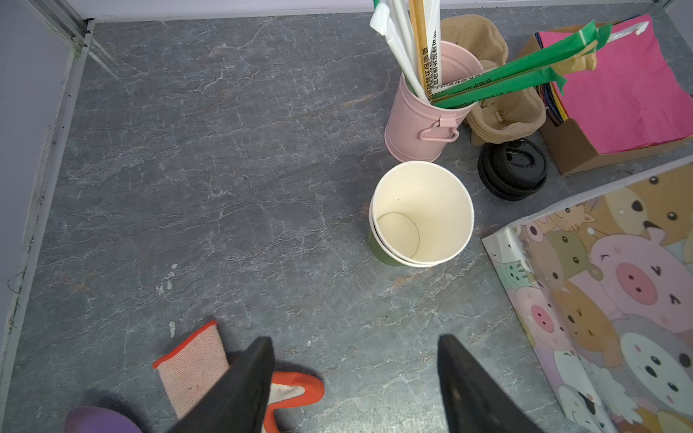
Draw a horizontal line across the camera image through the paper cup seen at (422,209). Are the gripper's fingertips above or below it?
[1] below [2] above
1
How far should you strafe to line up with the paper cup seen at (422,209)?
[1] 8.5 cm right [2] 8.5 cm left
1
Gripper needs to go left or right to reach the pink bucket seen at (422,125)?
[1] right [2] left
1
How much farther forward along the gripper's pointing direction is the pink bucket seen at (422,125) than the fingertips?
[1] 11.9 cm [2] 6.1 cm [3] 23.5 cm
3
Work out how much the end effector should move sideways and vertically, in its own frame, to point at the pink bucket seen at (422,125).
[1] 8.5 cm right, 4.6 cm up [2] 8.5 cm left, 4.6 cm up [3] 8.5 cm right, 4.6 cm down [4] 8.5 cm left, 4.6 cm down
1
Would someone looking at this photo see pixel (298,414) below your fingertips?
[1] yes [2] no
1
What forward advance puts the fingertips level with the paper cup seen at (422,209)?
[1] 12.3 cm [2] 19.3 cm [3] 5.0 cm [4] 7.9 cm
2
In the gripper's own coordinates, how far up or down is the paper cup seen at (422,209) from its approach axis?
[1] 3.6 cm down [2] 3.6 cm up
1
